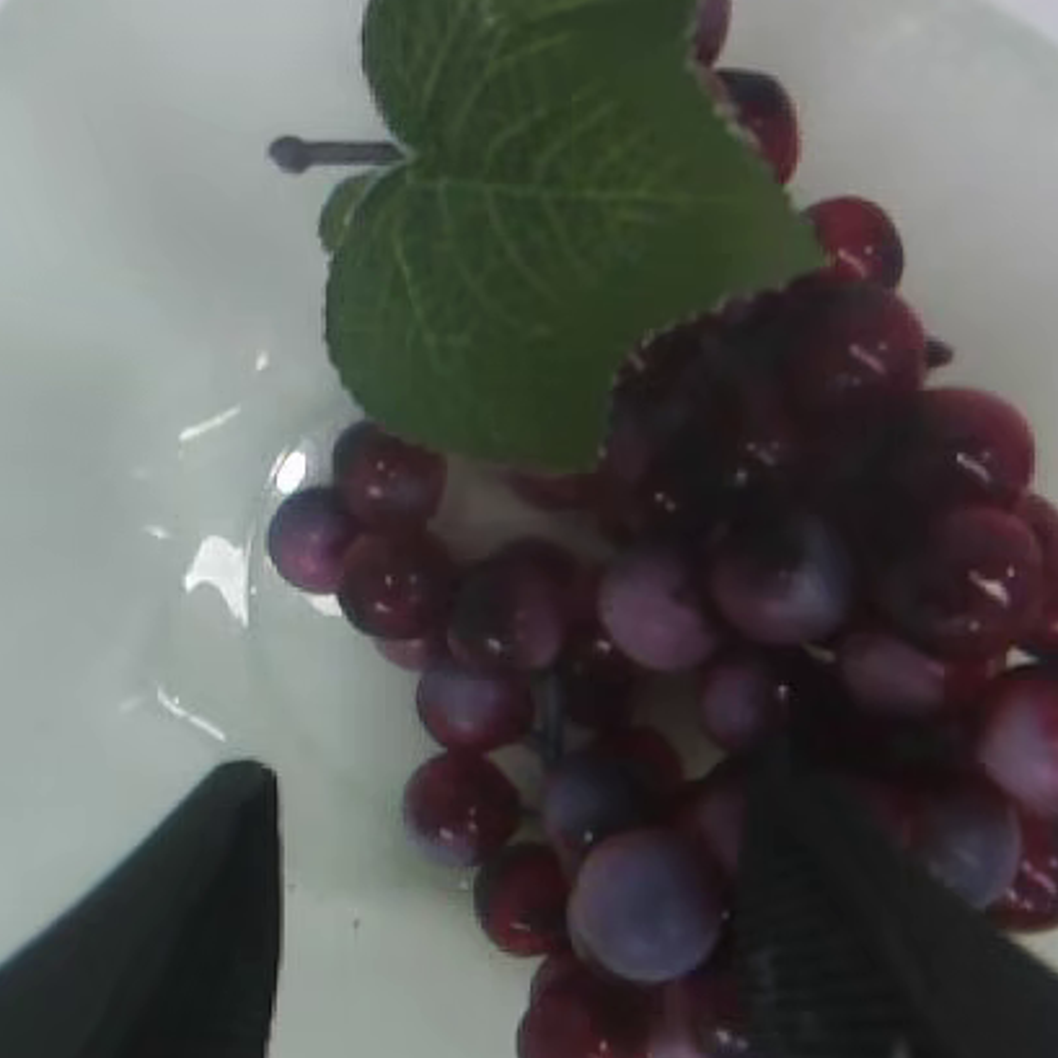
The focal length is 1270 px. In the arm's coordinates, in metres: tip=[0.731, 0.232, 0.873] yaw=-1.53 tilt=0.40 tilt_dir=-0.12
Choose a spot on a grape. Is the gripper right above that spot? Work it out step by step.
Grape: at (647, 911)
Where the gripper would land: (473, 731)
Offset right in the picture ≈ 0.020 m
Offset up in the picture ≈ -0.017 m
Picture right, in the arm's axes = (cos(yaw), sin(yaw)) = (cos(-1.53), sin(-1.53)) = (0.041, -0.999)
Picture up, in the arm's axes = (-sin(yaw), cos(yaw)) = (0.999, 0.041)
Move = offset right * picture right + offset up * picture up = 0.020 * (0.041, -0.999) + (-0.017) * (0.999, 0.041) = (-0.016, -0.021) m
Goal = tip + move = (0.731, 0.232) + (-0.016, -0.021) = (0.715, 0.211) m
Distance to move = sqrt((-0.016)^2 + (-0.021)^2) = 0.026 m
Lined up (within 0.02 m)? 0.026 >= 0.02, so no
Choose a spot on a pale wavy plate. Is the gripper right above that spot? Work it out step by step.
Pale wavy plate: at (27, 386)
Where the gripper would land: (473, 731)
Offset right in the picture ≈ -0.070 m
Offset up in the picture ≈ 0.053 m
Picture right, in the arm's axes = (cos(yaw), sin(yaw)) = (cos(-1.53), sin(-1.53)) = (0.041, -0.999)
Picture up, in the arm's axes = (-sin(yaw), cos(yaw)) = (0.999, 0.041)
Move = offset right * picture right + offset up * picture up = -0.070 * (0.041, -0.999) + 0.053 * (0.999, 0.041) = (0.050, 0.072) m
Goal = tip + move = (0.731, 0.232) + (0.050, 0.072) = (0.781, 0.304) m
Distance to move = sqrt(0.050^2 + 0.072^2) = 0.088 m
Lined up (within 0.02 m)? 0.088 >= 0.02, so no
